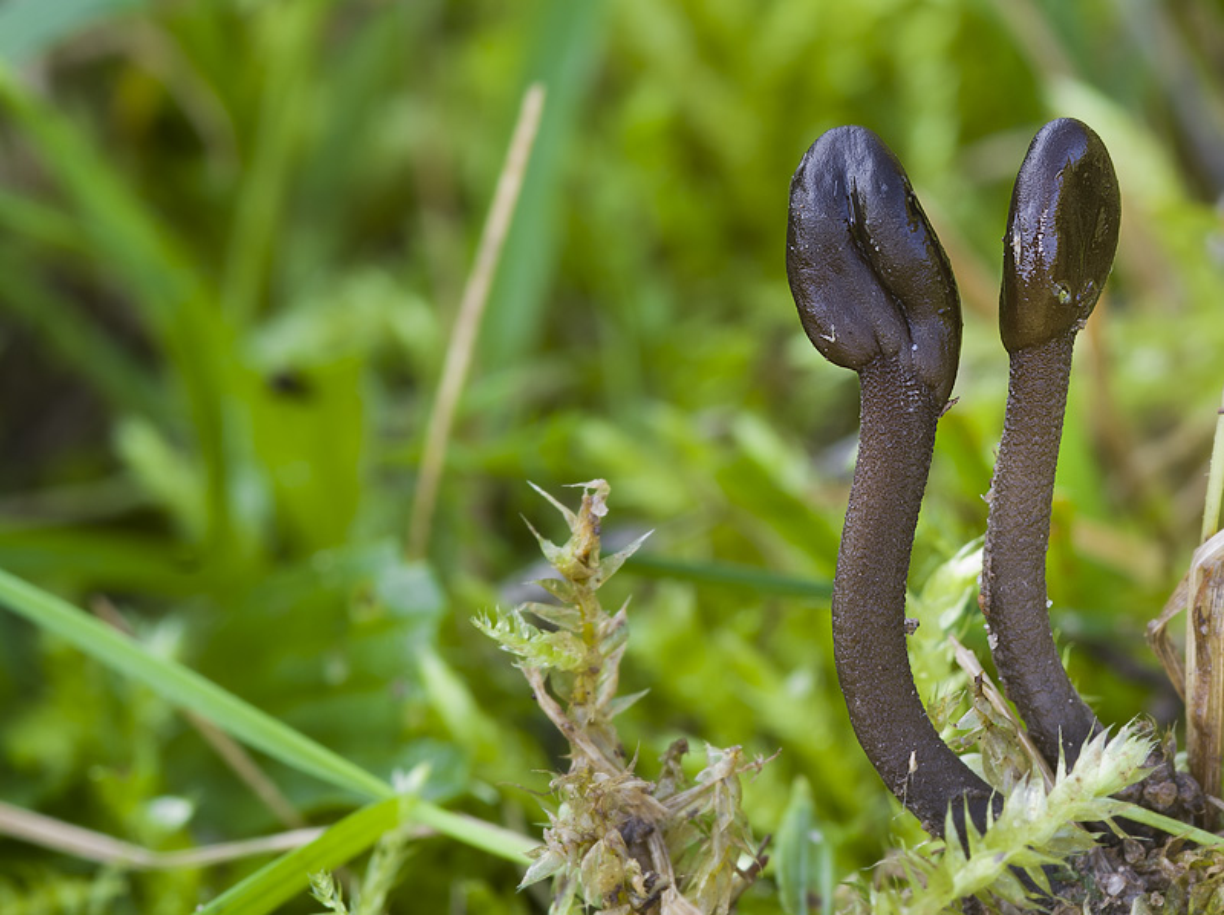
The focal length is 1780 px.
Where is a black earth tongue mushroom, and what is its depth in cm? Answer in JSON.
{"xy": [903, 403], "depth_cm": 11.0}
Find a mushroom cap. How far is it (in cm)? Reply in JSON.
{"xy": [869, 262], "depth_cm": 10.9}
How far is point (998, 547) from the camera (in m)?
0.115
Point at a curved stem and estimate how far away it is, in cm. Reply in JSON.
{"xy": [883, 602], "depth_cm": 11.3}
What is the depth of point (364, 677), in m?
0.163
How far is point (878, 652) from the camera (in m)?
0.113
